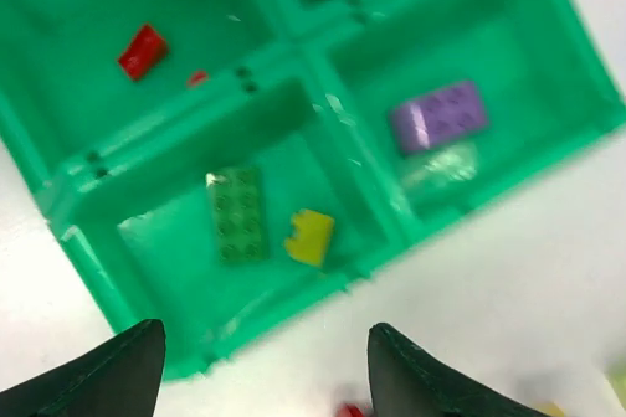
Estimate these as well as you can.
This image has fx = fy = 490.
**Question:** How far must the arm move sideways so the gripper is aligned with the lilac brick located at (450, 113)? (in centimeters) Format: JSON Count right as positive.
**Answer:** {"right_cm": 11.1}

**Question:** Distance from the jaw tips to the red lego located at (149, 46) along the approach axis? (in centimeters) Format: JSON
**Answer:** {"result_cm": 22.6}

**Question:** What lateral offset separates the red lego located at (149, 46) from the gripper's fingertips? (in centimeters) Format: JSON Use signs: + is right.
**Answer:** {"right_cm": -7.9}

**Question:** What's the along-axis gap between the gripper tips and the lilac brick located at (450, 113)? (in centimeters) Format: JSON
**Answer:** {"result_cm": 19.1}

